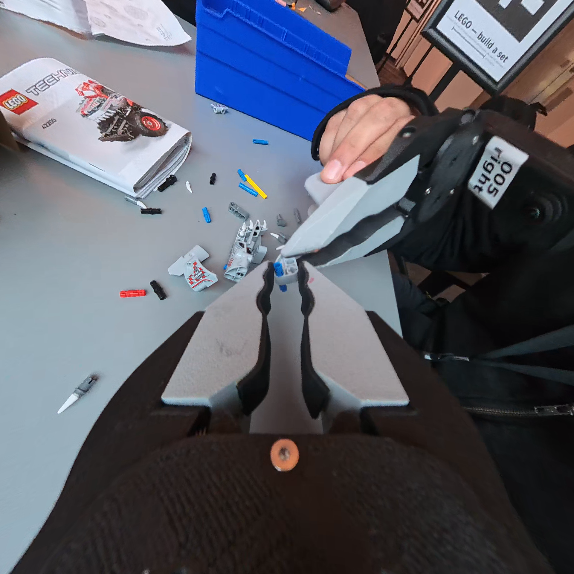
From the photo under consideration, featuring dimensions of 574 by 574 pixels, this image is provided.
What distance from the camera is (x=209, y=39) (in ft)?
0.973

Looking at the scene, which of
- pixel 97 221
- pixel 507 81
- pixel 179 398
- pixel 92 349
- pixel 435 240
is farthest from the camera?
pixel 507 81

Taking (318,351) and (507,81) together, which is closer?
(318,351)

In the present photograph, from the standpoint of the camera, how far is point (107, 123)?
218mm

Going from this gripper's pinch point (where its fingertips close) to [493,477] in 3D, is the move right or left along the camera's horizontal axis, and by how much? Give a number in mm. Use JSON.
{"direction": "right", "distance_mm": 43}

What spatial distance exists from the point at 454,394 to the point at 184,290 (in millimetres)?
323

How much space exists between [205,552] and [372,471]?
0.104ft

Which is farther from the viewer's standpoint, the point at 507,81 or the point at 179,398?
the point at 507,81

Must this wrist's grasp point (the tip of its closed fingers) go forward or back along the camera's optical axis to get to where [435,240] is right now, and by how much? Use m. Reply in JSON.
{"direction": "forward", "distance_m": 0.235}

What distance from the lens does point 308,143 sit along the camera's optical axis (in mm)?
421

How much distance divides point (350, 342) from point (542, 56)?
21.418 ft

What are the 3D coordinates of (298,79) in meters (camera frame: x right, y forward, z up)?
(0.016, 0.341, 0.293)

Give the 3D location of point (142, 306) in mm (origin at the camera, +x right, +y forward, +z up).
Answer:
(-106, 176, -14)

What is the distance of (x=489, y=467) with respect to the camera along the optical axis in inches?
2.02

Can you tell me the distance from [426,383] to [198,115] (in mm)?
399

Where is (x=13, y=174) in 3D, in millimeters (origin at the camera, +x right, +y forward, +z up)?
(-210, 185, 86)

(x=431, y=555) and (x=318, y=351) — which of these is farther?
(x=318, y=351)

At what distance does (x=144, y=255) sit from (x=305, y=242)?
5.35 inches

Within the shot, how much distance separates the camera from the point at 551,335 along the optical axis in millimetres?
227

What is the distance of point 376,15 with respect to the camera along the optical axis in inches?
88.67

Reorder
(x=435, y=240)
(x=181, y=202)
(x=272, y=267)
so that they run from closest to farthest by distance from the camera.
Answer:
(x=272, y=267) → (x=181, y=202) → (x=435, y=240)

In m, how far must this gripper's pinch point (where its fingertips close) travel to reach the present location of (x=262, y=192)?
0.175

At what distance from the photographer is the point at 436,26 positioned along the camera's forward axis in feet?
1.825

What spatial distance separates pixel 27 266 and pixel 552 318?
1.475 feet

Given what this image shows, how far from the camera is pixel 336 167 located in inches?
6.27

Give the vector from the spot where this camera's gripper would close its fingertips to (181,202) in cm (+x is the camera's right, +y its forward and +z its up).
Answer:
(-10.5, 8.7, 6.9)

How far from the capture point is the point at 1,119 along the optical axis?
0.172 m
